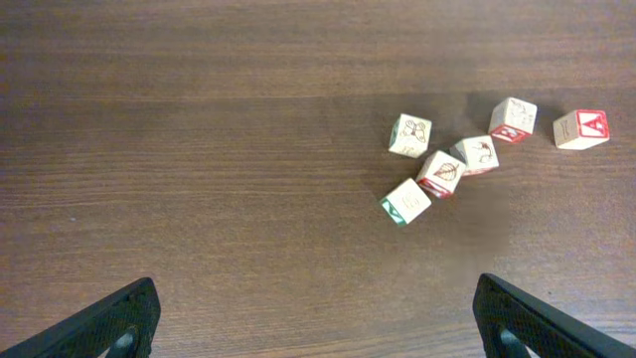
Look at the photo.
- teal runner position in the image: Teal runner not found
- closer: the spot at pixel <584, 66> or the spot at pixel <455, 275>: The spot at pixel <455, 275>
- loose cubes in view: Yes
